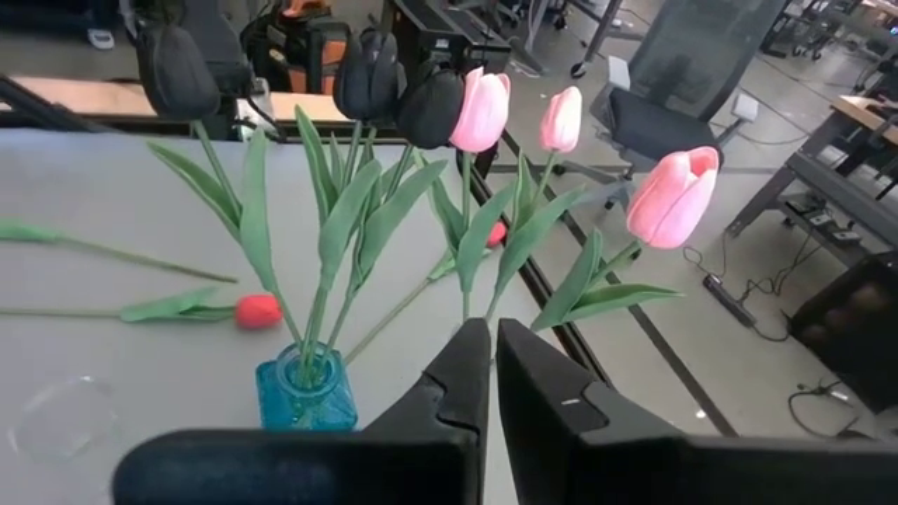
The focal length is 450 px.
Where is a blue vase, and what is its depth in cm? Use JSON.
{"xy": [298, 407], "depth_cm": 31.7}
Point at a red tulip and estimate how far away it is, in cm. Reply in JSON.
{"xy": [257, 310], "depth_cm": 44.9}
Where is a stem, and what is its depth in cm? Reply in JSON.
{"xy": [129, 257], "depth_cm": 47.9}
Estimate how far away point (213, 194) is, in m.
0.27
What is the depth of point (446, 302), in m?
0.56
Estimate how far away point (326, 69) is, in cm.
172.7
